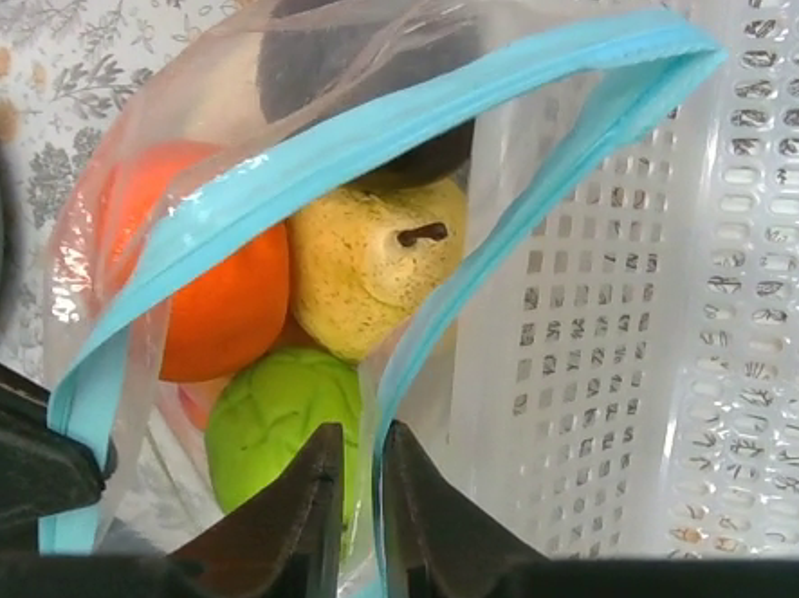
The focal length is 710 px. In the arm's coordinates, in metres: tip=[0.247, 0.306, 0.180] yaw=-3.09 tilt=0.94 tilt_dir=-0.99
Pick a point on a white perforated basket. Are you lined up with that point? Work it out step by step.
White perforated basket: at (702, 368)
Spot straight below the gripper: (482, 401)
Offset right in the picture ≈ 0.039 m
Offset up in the picture ≈ 0.001 m
Picture right, in the arm's axes = (cos(yaw), sin(yaw)) = (cos(-3.09), sin(-3.09)) = (-0.999, -0.052)
Picture up, in the arm's axes = (-sin(yaw), cos(yaw)) = (0.052, -0.999)
Move = offset right × picture right + offset up × picture up = 0.039 × (-0.999, -0.052) + 0.001 × (0.052, -0.999) = (-0.039, -0.003) m
Target = tip + move = (0.247, 0.306) + (-0.039, -0.003) = (0.208, 0.303) m
Length of the move = √((-0.039)² + (-0.003)²) = 0.039 m
Lined up (within 0.02 m)? 0.039 ≥ 0.02, so no
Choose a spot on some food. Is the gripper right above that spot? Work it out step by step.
Food: at (374, 253)
Spot straight below the gripper: (482, 401)
Offset right in the picture ≈ -0.034 m
Offset up in the picture ≈ 0.041 m
Picture right, in the arm's axes = (cos(yaw), sin(yaw)) = (cos(-3.09), sin(-3.09)) = (-0.999, -0.052)
Picture up, in the arm's axes = (-sin(yaw), cos(yaw)) = (0.052, -0.999)
Move = offset right × picture right + offset up × picture up = -0.034 × (-0.999, -0.052) + 0.041 × (0.052, -0.999) = (0.036, -0.039) m
Target = tip + move = (0.247, 0.306) + (0.036, -0.039) = (0.283, 0.267) m
Length of the move = √(0.036² + (-0.039)²) = 0.053 m
Lined up (within 0.02 m)? 0.053 ≥ 0.02, so no
